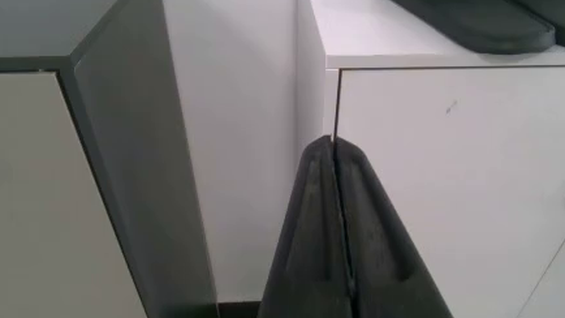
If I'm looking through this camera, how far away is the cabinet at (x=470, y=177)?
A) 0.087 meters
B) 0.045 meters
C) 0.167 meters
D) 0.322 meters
D
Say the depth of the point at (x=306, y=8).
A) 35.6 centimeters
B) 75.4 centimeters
A
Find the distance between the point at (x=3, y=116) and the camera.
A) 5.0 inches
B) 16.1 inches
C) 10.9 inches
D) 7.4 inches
C
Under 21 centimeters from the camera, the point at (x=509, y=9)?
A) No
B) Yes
A
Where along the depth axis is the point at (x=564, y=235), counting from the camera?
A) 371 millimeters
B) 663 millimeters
A
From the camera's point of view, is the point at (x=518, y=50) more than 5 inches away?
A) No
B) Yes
B
